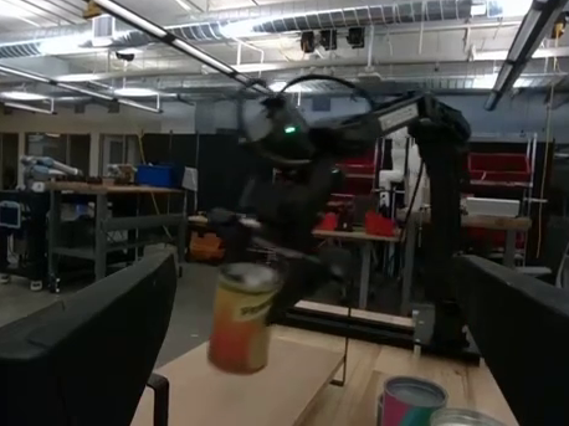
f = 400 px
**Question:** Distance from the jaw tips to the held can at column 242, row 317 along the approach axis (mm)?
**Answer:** 239

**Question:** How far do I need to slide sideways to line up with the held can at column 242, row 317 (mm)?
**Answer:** left by 56

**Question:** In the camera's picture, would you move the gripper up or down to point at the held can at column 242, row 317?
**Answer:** down

